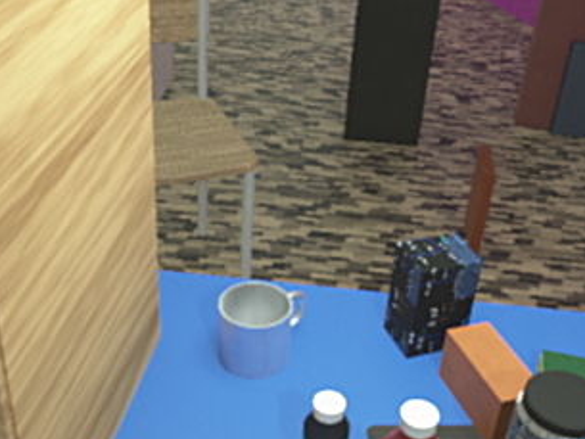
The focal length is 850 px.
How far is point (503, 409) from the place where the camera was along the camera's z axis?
880mm

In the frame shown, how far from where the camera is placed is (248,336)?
0.943m

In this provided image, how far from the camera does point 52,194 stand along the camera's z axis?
25.24 inches

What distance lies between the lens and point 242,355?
95.9 cm

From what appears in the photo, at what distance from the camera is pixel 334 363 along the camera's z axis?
3.311ft

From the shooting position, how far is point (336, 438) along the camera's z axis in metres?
0.810

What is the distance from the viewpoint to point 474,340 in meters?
0.953

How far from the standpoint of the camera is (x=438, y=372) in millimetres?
1001

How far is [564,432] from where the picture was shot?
2.426 ft

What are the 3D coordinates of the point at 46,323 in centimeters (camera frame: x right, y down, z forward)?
(-19.2, 8.1, 66.3)
